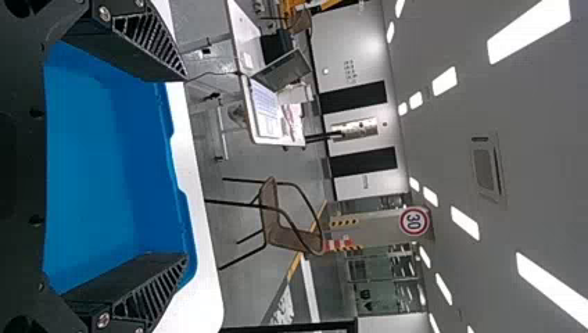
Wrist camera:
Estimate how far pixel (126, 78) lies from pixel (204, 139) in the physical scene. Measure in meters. It comes to 1.88 meters.
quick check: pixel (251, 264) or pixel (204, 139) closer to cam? Pixel (204, 139) is closer.
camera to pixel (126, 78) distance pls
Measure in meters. About 0.42 meters.
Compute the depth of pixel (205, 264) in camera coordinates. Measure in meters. I'd estimate 0.60 meters.
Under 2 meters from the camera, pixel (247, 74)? Yep
